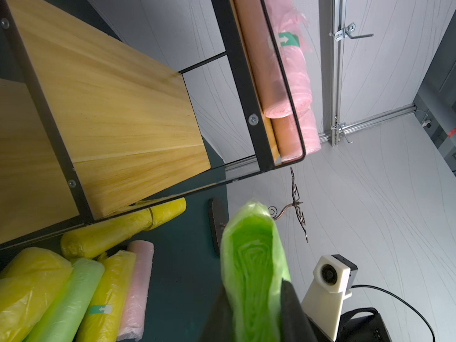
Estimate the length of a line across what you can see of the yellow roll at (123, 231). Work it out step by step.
Real size ~ 22.8 cm
Endpoints: (61, 250), (176, 216)
Size in the image = sqrt((176 - 61)**2 + (250 - 216)**2) = 120 px
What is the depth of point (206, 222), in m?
0.738
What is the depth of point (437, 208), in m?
0.760
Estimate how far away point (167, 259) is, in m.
0.501
